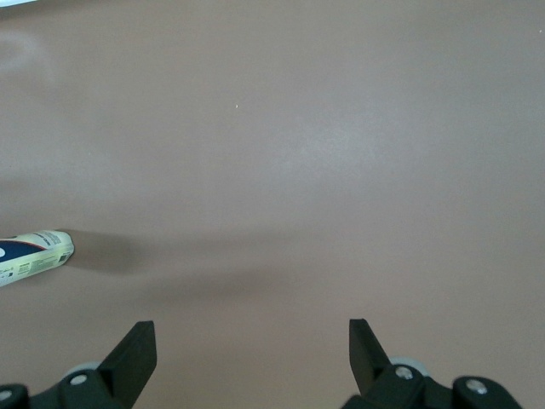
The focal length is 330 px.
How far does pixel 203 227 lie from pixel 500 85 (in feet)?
2.03

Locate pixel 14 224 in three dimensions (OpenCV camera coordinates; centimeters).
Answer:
(-52.2, 3.7, 65.7)

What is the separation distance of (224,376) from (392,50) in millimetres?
713

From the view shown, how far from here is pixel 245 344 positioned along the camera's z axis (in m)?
0.66

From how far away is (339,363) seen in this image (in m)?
0.65

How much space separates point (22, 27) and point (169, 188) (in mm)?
418

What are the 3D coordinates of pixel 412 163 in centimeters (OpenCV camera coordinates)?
(26.2, -8.1, 62.2)

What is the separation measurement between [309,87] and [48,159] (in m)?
0.53

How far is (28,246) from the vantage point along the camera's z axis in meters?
0.54

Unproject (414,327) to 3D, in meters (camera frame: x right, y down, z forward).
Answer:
(0.275, 0.239, 0.644)

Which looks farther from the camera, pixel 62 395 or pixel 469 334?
pixel 469 334

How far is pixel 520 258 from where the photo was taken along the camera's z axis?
62.7 centimetres

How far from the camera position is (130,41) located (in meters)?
0.62

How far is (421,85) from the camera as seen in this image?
2.006 feet

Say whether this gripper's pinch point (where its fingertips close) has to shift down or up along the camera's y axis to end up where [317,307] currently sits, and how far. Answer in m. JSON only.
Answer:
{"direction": "down", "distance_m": 0.139}

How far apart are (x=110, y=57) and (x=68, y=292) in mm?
474

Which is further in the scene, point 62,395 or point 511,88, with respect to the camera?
point 511,88

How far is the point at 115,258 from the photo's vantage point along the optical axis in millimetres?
655

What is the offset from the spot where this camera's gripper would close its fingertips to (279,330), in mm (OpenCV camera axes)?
(21, 187, 490)

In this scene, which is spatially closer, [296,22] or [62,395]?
[62,395]

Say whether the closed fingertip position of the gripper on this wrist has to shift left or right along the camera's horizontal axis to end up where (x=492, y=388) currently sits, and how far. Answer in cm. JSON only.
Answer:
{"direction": "right", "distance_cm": 7.3}

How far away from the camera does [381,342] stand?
2.128 ft

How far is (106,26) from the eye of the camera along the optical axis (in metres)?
0.62

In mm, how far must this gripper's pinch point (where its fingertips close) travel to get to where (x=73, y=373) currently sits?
79

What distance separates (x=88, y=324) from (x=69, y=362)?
93 mm
